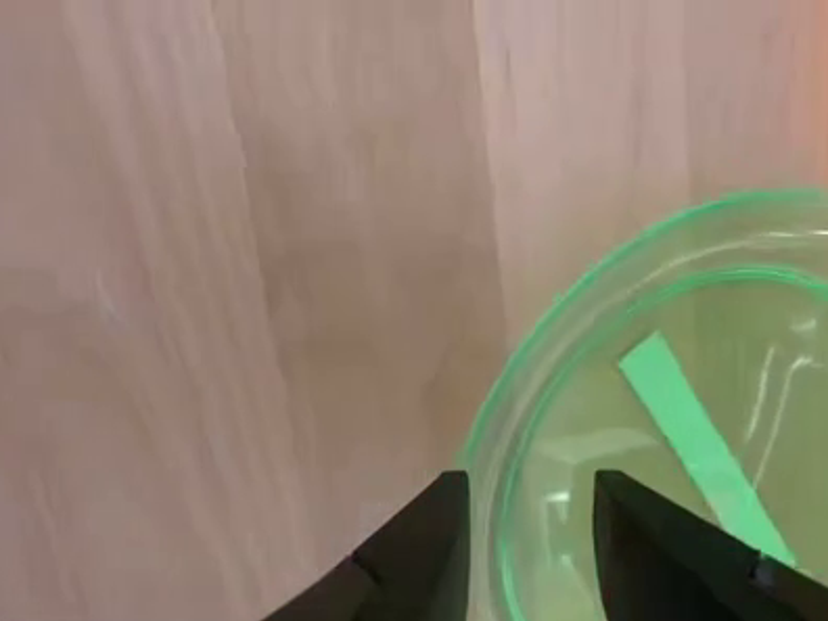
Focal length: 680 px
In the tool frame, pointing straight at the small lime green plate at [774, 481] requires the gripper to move down.
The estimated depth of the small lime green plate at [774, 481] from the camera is 183 millimetres.
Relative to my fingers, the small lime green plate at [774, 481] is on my right.
